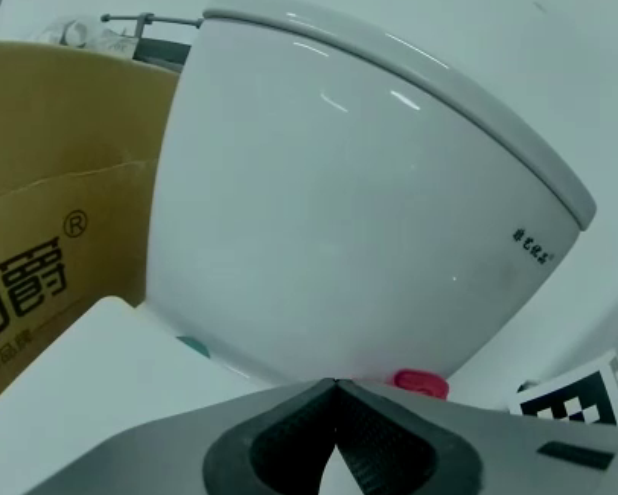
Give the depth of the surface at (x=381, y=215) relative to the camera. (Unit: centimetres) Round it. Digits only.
15
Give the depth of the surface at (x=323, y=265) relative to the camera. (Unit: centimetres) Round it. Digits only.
17
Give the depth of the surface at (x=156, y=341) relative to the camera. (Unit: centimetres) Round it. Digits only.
19
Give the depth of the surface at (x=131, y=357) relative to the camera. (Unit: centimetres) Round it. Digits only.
17
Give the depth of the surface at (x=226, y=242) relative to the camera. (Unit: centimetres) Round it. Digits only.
19
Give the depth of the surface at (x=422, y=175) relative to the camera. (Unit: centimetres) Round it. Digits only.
13
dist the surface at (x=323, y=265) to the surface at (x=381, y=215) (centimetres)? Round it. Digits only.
6
